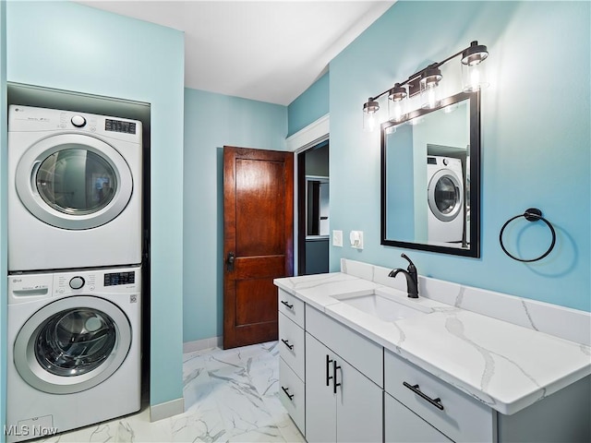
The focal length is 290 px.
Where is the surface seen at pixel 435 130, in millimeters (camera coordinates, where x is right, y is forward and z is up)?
(719, 1466, 467)

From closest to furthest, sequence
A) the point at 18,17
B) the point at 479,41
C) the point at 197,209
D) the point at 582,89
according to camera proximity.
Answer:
the point at 582,89
the point at 479,41
the point at 18,17
the point at 197,209

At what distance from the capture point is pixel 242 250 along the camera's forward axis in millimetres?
2889

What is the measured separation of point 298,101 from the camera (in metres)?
3.02

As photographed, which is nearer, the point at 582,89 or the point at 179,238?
the point at 582,89

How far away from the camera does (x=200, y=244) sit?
2.85 metres

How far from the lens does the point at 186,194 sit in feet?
9.14

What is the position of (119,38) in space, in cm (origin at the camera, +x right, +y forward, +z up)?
(-110, 178, 114)

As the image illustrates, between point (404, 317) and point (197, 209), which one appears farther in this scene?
point (197, 209)

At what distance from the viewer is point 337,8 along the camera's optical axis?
1728 mm

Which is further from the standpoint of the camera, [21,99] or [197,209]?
[197,209]

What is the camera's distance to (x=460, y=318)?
45.7 inches

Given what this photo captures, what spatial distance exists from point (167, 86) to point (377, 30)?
54.9 inches

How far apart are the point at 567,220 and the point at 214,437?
200cm

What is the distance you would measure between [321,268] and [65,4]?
152 inches

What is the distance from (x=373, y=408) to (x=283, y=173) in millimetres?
2407

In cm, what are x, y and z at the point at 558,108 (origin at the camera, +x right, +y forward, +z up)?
(92, 100, 40)

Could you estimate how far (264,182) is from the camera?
9.86ft

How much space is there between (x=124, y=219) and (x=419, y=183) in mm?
1765

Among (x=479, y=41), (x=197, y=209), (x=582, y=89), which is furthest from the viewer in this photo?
(x=197, y=209)

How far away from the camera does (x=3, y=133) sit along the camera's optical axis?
0.67 m

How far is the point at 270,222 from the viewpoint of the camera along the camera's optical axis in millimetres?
3018

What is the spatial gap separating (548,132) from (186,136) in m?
2.70
